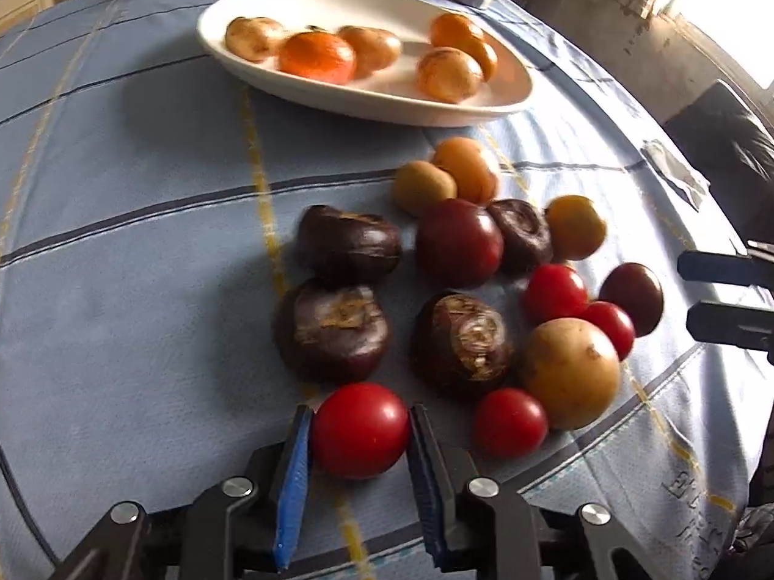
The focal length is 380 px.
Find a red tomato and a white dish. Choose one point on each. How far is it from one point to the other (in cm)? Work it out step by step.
Red tomato: at (361, 429), depth ≈ 10.5 cm
White dish: at (364, 93), depth ≈ 15.8 cm
Offset across the image ≈ 14.2 cm
Depth offset = 15.8 - 10.5 = 5.3 cm
Total distance = sqrt(offset across the image^2 + depth offset^2) = sqrt(14.2^2 + 5.3^2) = 15.2 cm
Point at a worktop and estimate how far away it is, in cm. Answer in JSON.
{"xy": [89, 228], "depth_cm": 14.7}
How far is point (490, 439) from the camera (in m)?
0.12
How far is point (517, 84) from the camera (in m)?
0.23
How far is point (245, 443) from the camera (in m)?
0.12
